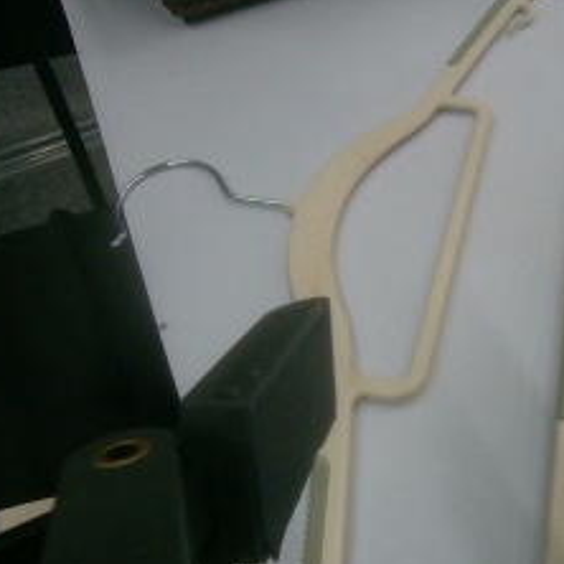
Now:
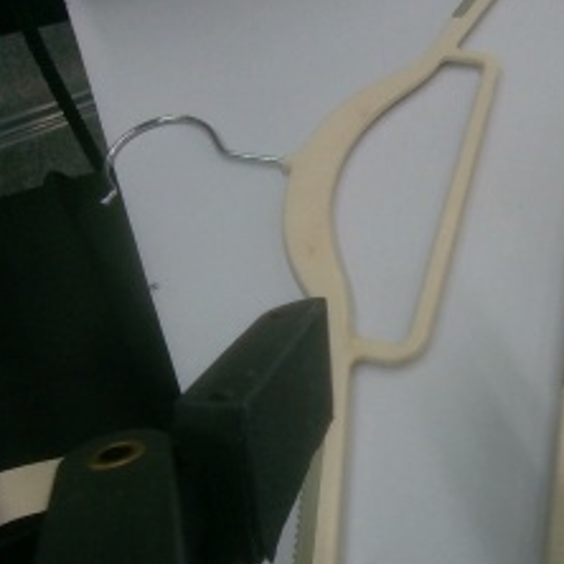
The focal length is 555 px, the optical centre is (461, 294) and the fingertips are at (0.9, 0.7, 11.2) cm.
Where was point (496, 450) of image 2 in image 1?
[494, 485]
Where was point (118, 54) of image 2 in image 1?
[126, 99]
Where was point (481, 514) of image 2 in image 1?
[480, 549]
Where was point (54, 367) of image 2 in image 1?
[56, 405]
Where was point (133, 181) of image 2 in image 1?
[142, 223]
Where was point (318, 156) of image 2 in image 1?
[320, 199]
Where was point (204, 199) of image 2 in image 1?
[211, 241]
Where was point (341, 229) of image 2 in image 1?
[343, 270]
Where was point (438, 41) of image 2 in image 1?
[433, 89]
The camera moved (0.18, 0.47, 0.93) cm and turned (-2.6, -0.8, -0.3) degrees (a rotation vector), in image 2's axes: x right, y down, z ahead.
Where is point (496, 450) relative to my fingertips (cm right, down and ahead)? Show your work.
Match in image 1: (494, 485)
Lens distortion: small
Corrected for the turn = (494, 485) rotated by (2.6, 0.8, 0.3) degrees = (500, 458)
Parallax in y = 458 - 450 = 8 px, too small to triangulate
Depth ~ 16.7 cm
Right of the camera = (x - centre x) * depth / focal length = (496 - 461) * 16.7 / 555 = 1.1 cm
Down from the camera = (y - centre y) * depth / focal length = (450 - 294) * 16.7 / 555 = 4.7 cm
From the fingertips = (right, down, depth) - fingertips = (1.1, 4.7, 16.7) - (0.9, 0.7, 11.2) = (0.2, 4.0, 5.5) cm
Is that point where the fingertips would close? no
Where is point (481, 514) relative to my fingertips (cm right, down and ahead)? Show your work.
Match in image 1: (480, 549)
Lens distortion: small
Corrected for the turn = (480, 549) rotated by (2.6, 0.8, 0.3) degrees = (486, 519)
Parallax in x = 486 - 481 = 5 px, too small to triangulate
Depth ~ 15.8 cm
Right of the camera = (x - centre x) * depth / focal length = (481 - 461) * 15.8 / 555 = 0.6 cm
Down from the camera = (y - centre y) * depth / focal length = (514 - 294) * 15.8 / 555 = 6.3 cm
From the fingertips = (right, down, depth) - fingertips = (0.6, 6.3, 15.8) - (0.9, 0.7, 11.2) = (-0.3, 5.6, 4.6) cm
Is that point where the fingertips would close? no
